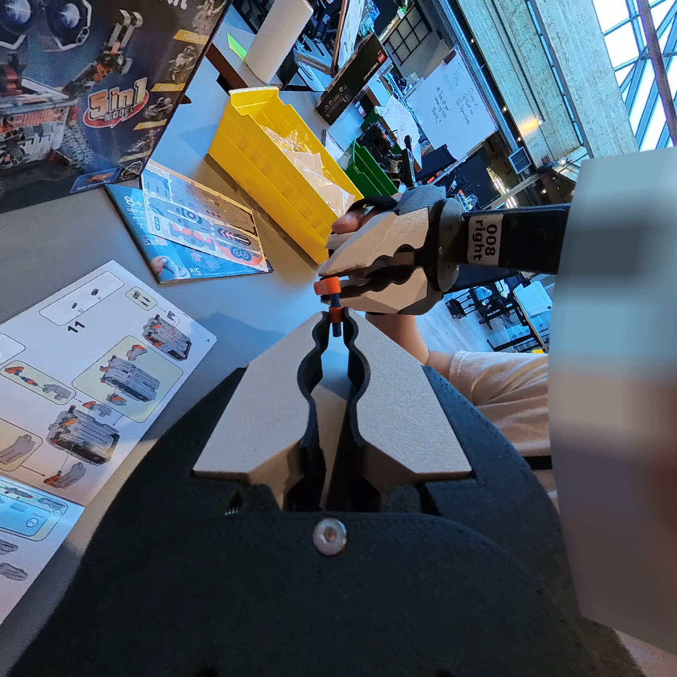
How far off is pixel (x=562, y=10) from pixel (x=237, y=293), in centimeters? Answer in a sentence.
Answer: Taking depth into account, pixel (x=237, y=293) and pixel (x=562, y=10) are 696.8 centimeters apart.
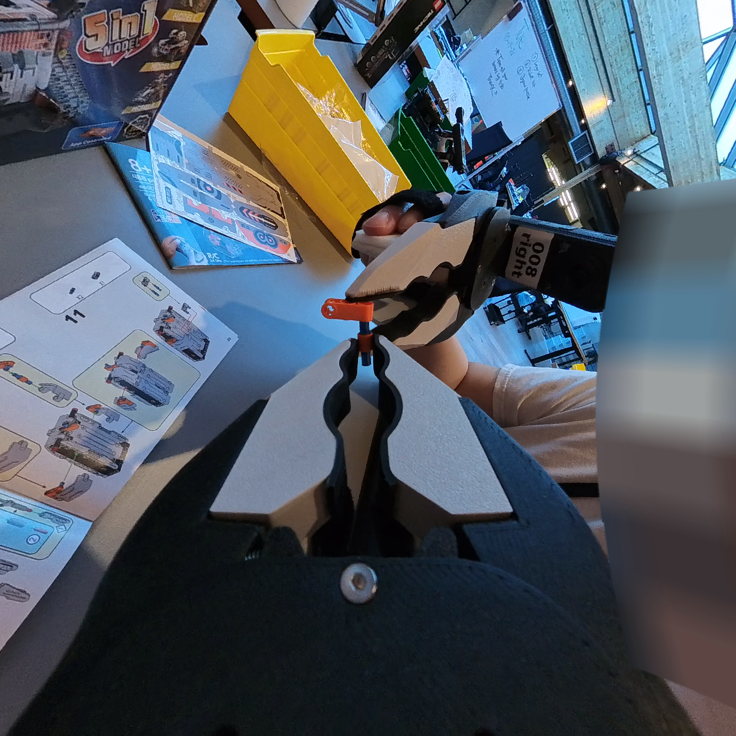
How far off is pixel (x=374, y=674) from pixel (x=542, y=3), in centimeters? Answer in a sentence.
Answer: Taking depth into account, pixel (x=542, y=3) and pixel (x=374, y=674) are 779.7 centimeters apart.
